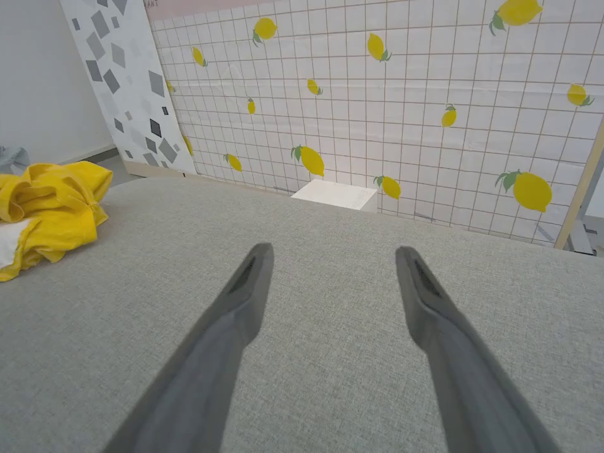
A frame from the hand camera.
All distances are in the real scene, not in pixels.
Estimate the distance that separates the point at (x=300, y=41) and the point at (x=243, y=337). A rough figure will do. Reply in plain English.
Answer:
Best guess: 85 cm.
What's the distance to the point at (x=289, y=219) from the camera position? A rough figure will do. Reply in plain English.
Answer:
It's 36 cm away.
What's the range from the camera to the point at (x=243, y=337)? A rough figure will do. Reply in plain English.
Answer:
Depth: 8 cm.
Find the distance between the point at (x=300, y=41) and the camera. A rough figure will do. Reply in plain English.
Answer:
77 cm.
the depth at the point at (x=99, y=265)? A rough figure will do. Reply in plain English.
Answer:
31 cm, roughly.
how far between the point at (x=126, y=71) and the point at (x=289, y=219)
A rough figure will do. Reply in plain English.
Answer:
Approximately 120 cm.
